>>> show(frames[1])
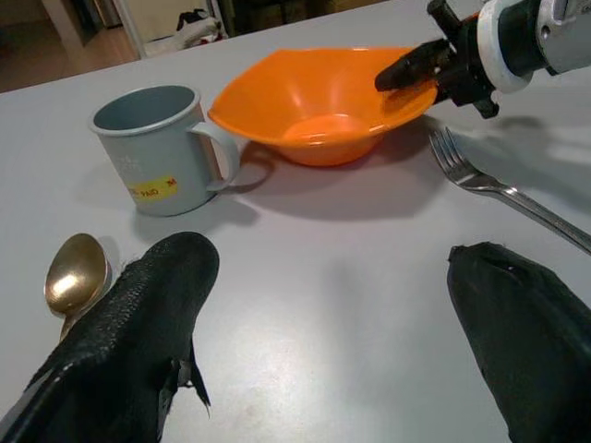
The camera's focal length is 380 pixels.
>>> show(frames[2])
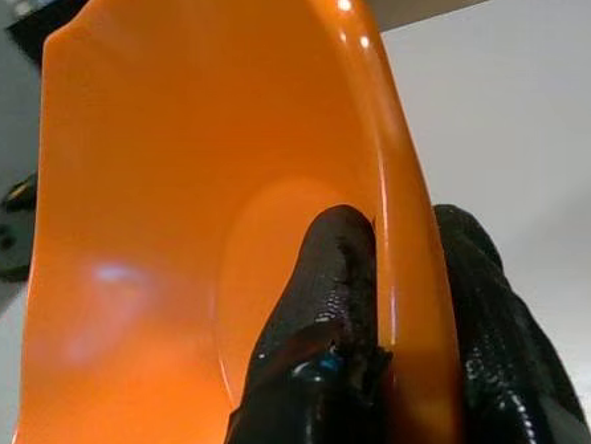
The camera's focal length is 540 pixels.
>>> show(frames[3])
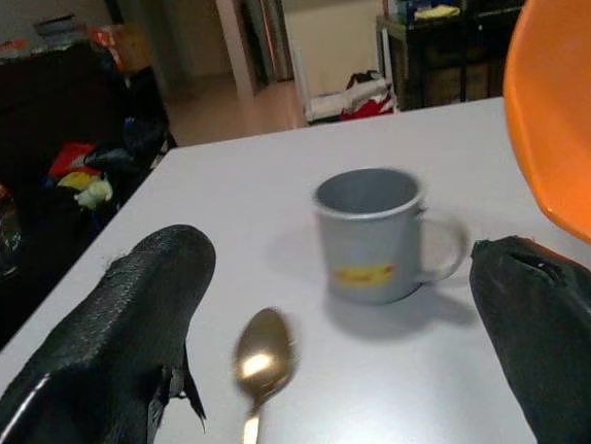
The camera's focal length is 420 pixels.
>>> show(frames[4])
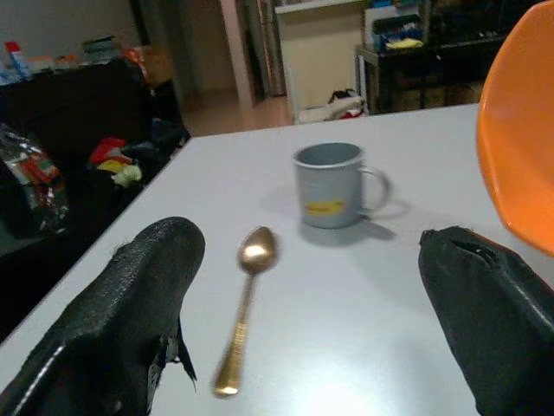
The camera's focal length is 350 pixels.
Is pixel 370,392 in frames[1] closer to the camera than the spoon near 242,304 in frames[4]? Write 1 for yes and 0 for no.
1
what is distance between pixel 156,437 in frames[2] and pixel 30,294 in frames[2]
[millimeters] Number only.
63
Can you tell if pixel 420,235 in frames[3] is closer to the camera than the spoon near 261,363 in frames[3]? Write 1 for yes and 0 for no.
0
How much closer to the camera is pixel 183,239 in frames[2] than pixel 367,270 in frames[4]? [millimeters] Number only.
139
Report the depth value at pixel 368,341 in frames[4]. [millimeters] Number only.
255
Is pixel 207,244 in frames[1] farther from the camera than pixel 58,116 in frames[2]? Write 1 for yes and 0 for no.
0
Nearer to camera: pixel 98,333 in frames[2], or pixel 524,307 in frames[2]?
pixel 524,307 in frames[2]
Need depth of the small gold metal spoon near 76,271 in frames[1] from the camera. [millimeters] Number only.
240
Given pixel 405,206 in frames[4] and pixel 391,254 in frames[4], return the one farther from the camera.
pixel 405,206 in frames[4]
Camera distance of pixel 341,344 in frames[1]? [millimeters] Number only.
203
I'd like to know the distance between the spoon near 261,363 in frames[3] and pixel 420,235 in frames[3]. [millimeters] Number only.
137
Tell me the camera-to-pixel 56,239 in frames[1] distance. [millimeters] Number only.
301
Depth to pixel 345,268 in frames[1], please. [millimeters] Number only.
241
